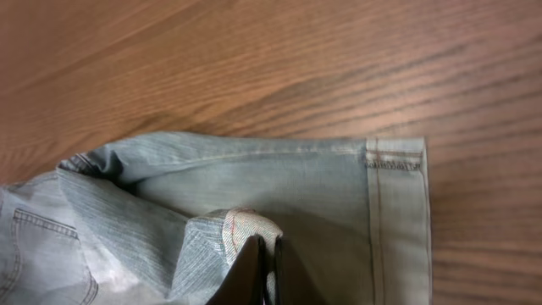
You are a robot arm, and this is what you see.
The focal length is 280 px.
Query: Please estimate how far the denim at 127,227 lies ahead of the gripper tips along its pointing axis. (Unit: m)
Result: 0.109 meters
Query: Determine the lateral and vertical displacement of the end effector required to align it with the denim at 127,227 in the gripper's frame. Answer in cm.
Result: 11.8 centimeters to the left, 8.2 centimeters down
